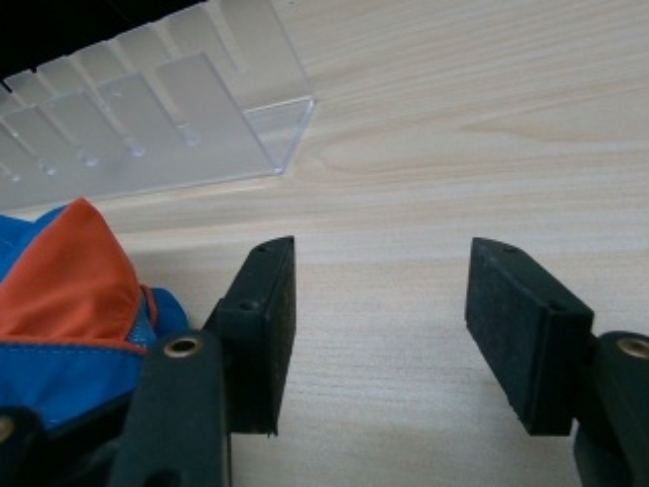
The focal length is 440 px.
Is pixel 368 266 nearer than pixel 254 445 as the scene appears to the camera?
No

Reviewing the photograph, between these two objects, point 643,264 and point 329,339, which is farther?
point 329,339

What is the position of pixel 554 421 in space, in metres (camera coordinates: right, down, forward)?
(0.038, 0.029, 0.070)

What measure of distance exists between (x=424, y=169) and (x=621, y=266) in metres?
0.081

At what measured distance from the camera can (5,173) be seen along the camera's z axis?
0.287m

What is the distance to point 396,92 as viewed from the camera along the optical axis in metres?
0.223

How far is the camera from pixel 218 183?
0.774 ft

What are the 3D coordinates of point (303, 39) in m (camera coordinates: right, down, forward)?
(-0.015, -0.148, 0.320)

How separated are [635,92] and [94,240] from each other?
193 millimetres

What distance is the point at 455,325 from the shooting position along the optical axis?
129 millimetres

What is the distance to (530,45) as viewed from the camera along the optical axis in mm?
203

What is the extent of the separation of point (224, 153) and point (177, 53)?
0.072 metres

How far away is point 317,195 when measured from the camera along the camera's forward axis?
19.5 centimetres

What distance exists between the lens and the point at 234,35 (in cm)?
23.6

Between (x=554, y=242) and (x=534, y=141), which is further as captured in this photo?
(x=534, y=141)

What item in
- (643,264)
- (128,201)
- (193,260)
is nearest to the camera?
(643,264)

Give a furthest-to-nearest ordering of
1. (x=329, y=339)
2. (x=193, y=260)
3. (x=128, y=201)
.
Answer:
(x=128, y=201)
(x=193, y=260)
(x=329, y=339)

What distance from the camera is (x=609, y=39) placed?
0.182m

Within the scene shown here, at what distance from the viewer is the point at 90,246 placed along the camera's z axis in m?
0.128

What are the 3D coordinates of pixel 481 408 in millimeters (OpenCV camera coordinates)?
(40, 42, 111)

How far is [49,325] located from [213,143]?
126 mm

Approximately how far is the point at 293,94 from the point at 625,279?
0.203 m

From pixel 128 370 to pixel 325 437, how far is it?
60 mm
